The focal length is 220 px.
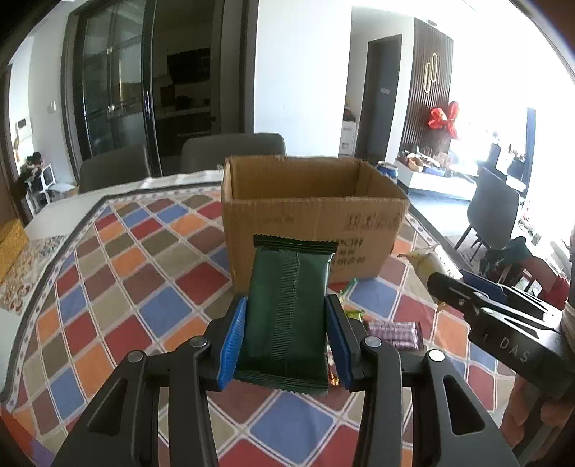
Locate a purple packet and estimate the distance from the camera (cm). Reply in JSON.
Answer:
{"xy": [393, 332], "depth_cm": 25.6}

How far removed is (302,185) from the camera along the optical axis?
36.9cm

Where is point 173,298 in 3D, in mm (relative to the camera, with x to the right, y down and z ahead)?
(-167, 81, 295)

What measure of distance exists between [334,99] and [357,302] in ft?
4.597

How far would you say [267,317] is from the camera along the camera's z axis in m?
0.111

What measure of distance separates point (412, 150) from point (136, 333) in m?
2.881

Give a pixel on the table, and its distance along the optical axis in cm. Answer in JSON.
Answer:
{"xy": [118, 287], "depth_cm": 29.5}

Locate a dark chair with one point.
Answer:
[492,212]

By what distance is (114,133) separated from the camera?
1.167 meters

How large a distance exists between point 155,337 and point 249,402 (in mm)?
150

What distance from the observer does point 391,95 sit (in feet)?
7.341

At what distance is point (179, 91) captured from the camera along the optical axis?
2.521 m

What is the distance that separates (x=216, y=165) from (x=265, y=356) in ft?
2.361

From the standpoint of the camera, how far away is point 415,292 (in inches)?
12.62

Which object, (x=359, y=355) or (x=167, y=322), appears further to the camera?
(x=167, y=322)

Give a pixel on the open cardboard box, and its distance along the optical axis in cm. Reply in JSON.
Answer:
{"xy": [309, 212], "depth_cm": 23.2}

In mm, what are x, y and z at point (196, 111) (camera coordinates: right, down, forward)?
(-1296, -1939, 2621)

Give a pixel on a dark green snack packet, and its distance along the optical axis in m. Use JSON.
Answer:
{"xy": [288, 309], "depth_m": 0.113}

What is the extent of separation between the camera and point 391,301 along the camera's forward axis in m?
0.308

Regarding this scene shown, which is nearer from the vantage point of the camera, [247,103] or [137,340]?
[137,340]

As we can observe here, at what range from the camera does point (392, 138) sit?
7.590 ft

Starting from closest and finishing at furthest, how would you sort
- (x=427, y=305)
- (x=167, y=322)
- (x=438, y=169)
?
1. (x=167, y=322)
2. (x=427, y=305)
3. (x=438, y=169)
